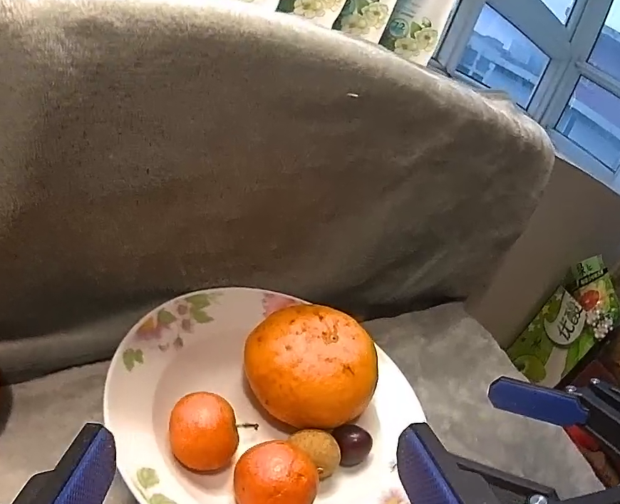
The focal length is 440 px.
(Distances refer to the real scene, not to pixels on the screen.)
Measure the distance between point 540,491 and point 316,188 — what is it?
0.185 meters

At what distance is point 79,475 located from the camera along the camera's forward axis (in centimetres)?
8.1

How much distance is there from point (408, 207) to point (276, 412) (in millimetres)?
164

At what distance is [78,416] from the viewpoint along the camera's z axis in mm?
189

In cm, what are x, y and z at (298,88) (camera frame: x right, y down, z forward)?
(-0.4, -7.7, 19.6)

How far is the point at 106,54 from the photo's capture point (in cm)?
13.6

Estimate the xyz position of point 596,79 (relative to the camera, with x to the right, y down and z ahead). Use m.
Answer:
(1.244, -0.779, 1.492)

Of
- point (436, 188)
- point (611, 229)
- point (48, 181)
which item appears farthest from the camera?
point (611, 229)

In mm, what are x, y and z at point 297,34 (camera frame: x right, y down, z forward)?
(-3, -102, 187)

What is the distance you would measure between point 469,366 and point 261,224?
0.735 feet

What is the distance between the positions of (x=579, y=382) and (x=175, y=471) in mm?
733

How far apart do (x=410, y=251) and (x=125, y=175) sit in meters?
0.220

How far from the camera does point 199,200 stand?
0.665 ft

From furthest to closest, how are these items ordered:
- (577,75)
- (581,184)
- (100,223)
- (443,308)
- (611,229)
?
(577,75) → (611,229) → (581,184) → (443,308) → (100,223)

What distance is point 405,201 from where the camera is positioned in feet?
0.953

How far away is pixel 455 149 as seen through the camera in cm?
28.4

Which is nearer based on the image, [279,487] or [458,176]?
[279,487]

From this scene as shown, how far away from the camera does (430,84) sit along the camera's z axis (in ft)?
0.808

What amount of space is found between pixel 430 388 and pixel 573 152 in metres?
1.823

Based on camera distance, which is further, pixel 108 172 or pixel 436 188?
pixel 436 188

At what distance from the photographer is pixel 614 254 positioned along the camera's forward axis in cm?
77.8

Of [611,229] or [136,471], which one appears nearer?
[136,471]

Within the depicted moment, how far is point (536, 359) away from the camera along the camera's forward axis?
2.246 ft
